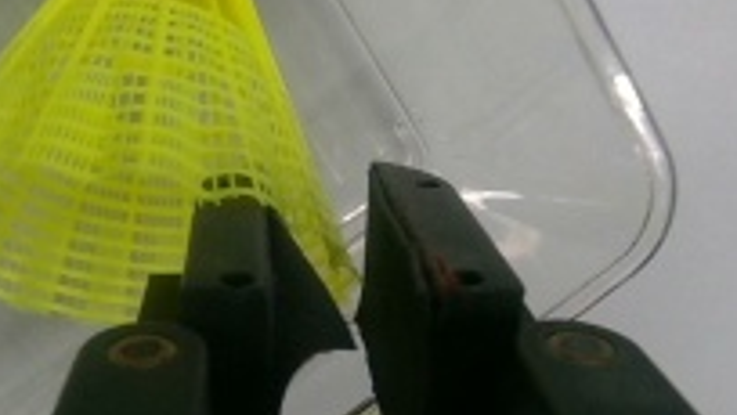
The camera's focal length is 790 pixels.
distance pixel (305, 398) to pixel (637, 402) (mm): 106
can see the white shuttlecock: NO
